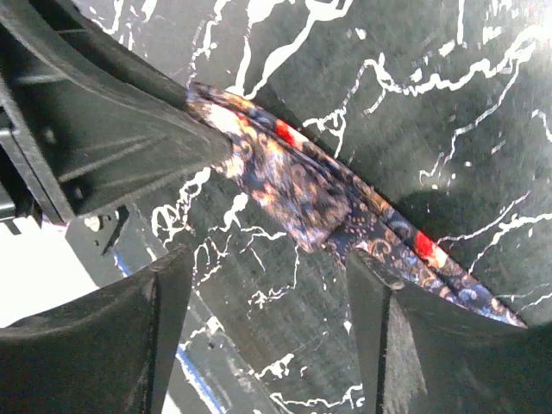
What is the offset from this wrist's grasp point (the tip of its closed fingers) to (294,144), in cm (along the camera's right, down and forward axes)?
(1.3, -5.1, 4.1)

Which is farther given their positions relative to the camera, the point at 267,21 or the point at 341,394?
the point at 341,394

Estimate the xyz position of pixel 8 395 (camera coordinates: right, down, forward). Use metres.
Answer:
(-0.039, 0.027, 0.055)

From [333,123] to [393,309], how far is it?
0.12 metres

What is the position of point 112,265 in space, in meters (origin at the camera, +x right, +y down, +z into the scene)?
(-0.150, 0.054, 0.347)

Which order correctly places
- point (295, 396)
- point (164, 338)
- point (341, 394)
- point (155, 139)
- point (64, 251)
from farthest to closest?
point (64, 251) → point (295, 396) → point (341, 394) → point (155, 139) → point (164, 338)

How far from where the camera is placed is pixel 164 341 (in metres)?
0.11

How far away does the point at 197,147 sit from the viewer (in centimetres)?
17.8

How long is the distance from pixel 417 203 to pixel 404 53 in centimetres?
6.6

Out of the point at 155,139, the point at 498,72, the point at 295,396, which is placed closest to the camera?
the point at 498,72

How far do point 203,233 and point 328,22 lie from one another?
156mm

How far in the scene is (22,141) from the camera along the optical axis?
5.20 inches

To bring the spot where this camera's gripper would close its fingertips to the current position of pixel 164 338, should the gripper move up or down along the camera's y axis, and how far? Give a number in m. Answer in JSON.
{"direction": "down", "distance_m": 0.021}

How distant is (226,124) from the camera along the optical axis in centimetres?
18.1

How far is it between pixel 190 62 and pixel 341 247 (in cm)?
14.4

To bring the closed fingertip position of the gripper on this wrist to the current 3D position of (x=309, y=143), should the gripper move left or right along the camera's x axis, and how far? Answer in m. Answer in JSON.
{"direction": "right", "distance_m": 0.020}

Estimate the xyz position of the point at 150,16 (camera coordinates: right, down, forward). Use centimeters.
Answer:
(-8.0, -12.1, 24.0)

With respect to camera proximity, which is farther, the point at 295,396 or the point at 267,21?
the point at 295,396

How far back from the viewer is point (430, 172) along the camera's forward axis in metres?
0.16

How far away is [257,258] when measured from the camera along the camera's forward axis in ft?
0.78

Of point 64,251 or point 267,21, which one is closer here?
point 267,21

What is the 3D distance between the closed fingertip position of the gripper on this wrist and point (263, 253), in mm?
85

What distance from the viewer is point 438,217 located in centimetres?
16.7

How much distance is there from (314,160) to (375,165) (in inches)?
1.18

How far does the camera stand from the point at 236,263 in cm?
25.1

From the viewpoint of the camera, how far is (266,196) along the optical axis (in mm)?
195

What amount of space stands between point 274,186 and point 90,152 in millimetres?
83
